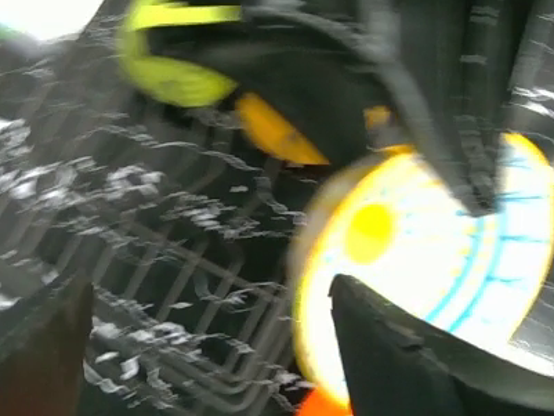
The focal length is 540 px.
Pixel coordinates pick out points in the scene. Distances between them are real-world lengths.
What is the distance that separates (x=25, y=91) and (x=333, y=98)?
0.340 meters

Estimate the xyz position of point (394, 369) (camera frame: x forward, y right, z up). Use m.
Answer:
(0.111, 0.023, -0.033)

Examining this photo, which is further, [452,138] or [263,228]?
[263,228]

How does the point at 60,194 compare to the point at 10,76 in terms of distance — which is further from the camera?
the point at 10,76

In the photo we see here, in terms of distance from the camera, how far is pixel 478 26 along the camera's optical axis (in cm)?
17.7

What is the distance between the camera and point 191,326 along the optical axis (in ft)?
1.328

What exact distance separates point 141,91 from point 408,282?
305 millimetres

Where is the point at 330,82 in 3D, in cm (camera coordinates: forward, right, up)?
(23.7, 2.3, 5.4)

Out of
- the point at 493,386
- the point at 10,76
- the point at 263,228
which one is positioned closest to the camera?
the point at 493,386

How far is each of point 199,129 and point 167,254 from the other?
109 millimetres

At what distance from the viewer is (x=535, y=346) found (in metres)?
0.396

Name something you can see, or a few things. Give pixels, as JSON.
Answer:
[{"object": "rack wires", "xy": [178, 295]}]

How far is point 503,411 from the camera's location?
0.244 ft

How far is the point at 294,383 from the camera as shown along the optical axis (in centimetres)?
39.2

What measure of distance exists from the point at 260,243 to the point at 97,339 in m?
0.147

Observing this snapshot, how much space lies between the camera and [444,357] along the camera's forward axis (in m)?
0.096

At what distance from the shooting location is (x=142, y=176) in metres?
0.438

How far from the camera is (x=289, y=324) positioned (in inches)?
15.88
